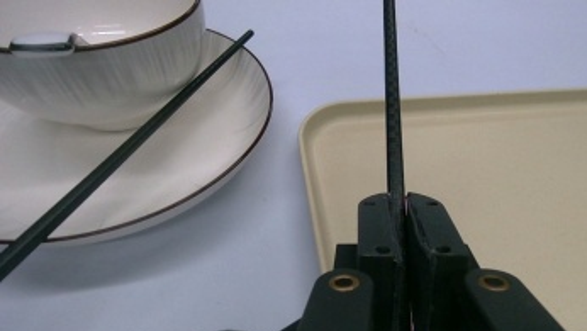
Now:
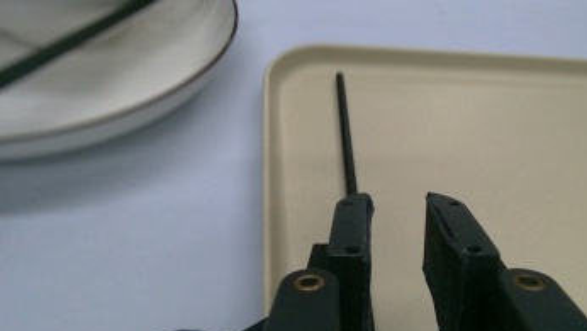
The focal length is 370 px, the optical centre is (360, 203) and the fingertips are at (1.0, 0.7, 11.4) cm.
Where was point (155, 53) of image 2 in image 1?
[201, 125]
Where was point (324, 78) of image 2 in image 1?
[349, 130]
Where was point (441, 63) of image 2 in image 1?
[448, 105]
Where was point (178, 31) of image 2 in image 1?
[216, 99]
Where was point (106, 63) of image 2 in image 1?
[164, 140]
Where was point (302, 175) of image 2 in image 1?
[342, 214]
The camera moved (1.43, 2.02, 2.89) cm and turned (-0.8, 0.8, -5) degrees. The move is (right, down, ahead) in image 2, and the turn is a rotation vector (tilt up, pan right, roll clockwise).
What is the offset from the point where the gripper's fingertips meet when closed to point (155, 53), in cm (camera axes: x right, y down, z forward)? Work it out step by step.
Same point in image 1: (201, 125)
Lens distortion: small
With the camera's turn undone = (201, 125) rotated by (0.8, -0.8, 5) degrees = (202, 105)
Disparity in y = 105 - 53 = 52 px
Pixels from centre = 105 - 203 = -98 px
Depth = (focal length * move down - pixels from centre * move ahead) / disparity = (370 * 2.02 - (-98) * 2.89) / 52 = (747.4 - (-283.22)) / 52 = 1030.62 / 52 = 19.8 cm
Right of the camera ~ -11.1 cm
Down from the camera ~ -8.2 cm
From the fingertips = (right, down, depth) - fingertips = (-11.1, -8.2, 19.8) - (1.0, 0.7, 11.4) = (-12.1, -8.9, 8.4) cm
Between the fingers? no
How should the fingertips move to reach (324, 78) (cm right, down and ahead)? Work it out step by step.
Same point in image 1: (349, 130)
Lens distortion: small
With the camera's turn undone = (349, 130) rotated by (0.8, -0.8, 5) degrees = (350, 124)
Disparity in y = 124 - 78 = 46 px
Pixels from centre = 124 - 203 = -79 px
Depth = (focal length * move down - pixels from centre * move ahead) / disparity = (370 * 2.02 - (-79) * 2.89) / 46 = (747.4 - (-228.31)) / 46 = 975.71 / 46 = 21.2 cm
Right of the camera = (x - centre x) * depth / focal length = (324 - 360) * 21.2 / 370 = -2.1 cm
Down from the camera = (y - centre y) * depth / focal length = (78 - 203) * 21.2 / 370 = -7.2 cm
From the fingertips = (right, down, depth) - fingertips = (-2.1, -7.2, 21.2) - (1.0, 0.7, 11.4) = (-3.1, -7.9, 9.8) cm
Between the fingers? no
